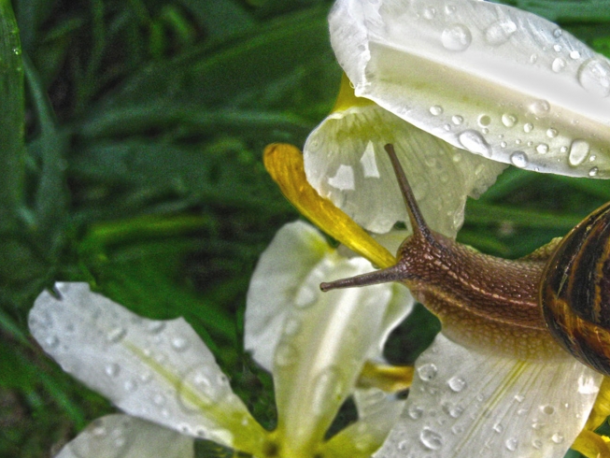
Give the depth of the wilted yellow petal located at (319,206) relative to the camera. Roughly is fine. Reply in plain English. I'd estimate 5 inches.
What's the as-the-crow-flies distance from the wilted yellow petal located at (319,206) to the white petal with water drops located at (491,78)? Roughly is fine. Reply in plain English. approx 1 inch
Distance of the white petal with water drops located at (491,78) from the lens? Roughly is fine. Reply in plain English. Roughly 5 inches from the viewpoint.
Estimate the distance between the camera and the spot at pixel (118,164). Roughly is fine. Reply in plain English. 7 inches from the camera.
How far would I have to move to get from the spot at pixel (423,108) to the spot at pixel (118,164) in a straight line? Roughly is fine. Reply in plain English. Approximately 3 inches.
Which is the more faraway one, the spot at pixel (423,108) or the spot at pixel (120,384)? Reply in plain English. I'd go with the spot at pixel (120,384).
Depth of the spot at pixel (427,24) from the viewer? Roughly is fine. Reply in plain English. Estimated at 5 inches.
